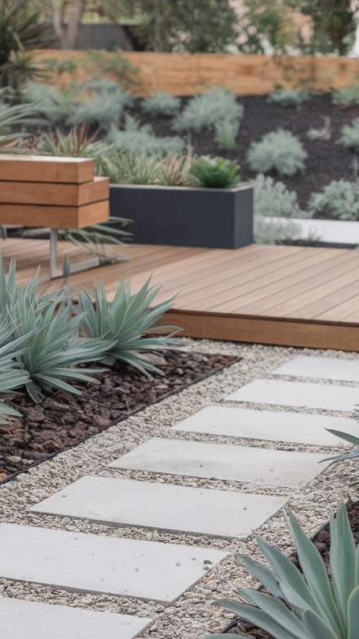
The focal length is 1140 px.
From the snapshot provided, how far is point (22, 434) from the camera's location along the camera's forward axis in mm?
4208

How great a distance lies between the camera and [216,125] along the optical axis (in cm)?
1442

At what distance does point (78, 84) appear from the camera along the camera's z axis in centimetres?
1609

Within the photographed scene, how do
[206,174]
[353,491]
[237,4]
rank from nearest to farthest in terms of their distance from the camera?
[353,491] → [206,174] → [237,4]

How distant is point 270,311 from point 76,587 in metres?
3.17

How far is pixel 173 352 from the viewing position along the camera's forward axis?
220 inches

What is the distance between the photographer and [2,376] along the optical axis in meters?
4.21

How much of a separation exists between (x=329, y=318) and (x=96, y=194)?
1.79 meters

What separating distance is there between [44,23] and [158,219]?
5.90 metres

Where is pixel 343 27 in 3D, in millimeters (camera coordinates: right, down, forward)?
(2104, -3746, 14931)

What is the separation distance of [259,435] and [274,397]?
569 millimetres

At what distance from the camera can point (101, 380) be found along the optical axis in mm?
4938

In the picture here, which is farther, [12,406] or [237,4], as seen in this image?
[237,4]

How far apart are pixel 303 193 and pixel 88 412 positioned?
27.7ft

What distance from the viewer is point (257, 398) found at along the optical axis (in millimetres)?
4819

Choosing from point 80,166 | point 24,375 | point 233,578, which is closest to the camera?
point 233,578

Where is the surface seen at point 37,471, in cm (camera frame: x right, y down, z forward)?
(-49, 52, 390)

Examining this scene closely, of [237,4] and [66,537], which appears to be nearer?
[66,537]

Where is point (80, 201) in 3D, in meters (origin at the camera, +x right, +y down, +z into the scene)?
(-0.56, -0.67, 6.54)

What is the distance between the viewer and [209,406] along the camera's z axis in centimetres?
471

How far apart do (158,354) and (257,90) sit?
10185mm

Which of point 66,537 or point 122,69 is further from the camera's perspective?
point 122,69

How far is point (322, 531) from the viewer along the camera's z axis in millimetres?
3249
